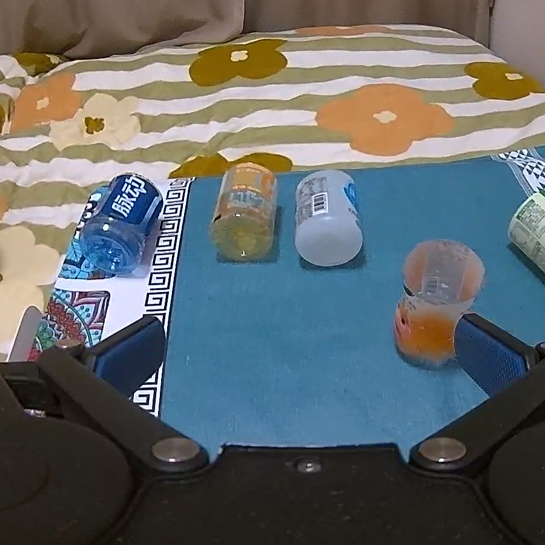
Which direction, as seen by the camera, would carry the white bottle at (328, 217) toward the blue bottle at (118, 224) rather than away from it: left or right?
Answer:
Left.
For someone standing across from the camera and looking straight back at it, is the blue bottle at (118, 224) to the right or left of the white bottle at (328, 217)?
Answer:
Right.
